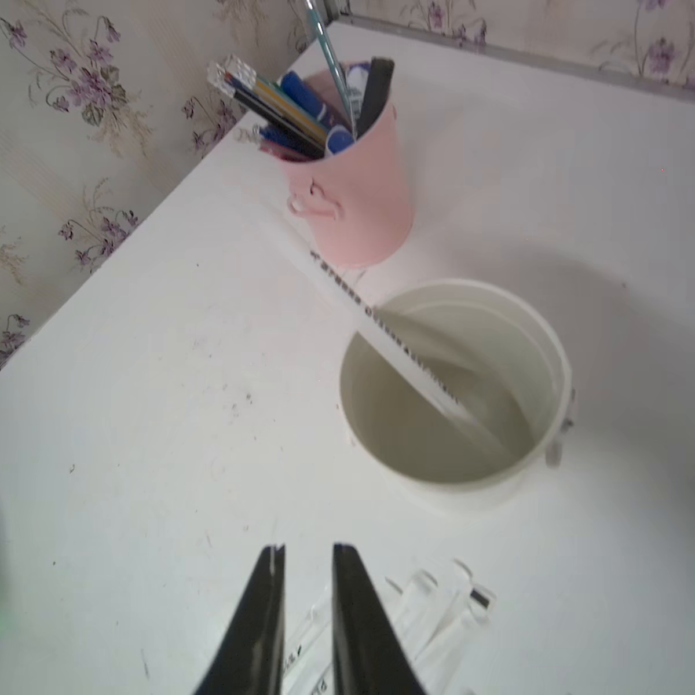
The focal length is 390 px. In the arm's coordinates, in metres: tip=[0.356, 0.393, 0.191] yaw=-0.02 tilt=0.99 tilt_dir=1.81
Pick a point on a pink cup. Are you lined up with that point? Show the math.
Pink cup: at (348, 191)
Where the gripper would land if it went straight down: (404, 565)
Gap right in the picture ≈ -0.003 m
Gap up in the picture ≈ 0.220 m
Picture right, in the arm's axes = (cos(yaw), sin(yaw)) = (cos(-0.02), sin(-0.02)) = (1.000, -0.020)
Picture up, in the arm's axes = (-sin(yaw), cos(yaw)) = (0.020, 1.000)
Move = gap right × picture right + gap up × picture up = -0.003 × (1.000, -0.020) + 0.220 × (0.020, 1.000) = (0.001, 0.220) m
Goal = tip + move = (0.356, 0.393) + (0.001, 0.220) = (0.357, 0.613) m
Distance to move = √(0.001² + 0.220²) = 0.220 m
Lined up (within 0.02 m)? 0.220 ≥ 0.02, so no
